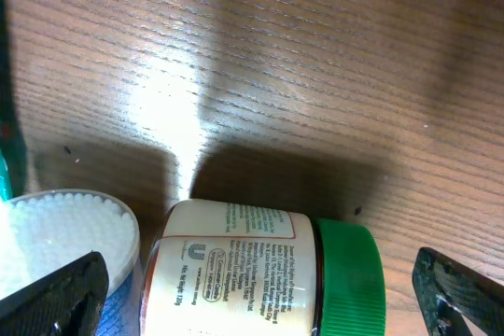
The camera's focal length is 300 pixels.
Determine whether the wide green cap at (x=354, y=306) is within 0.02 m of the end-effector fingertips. No
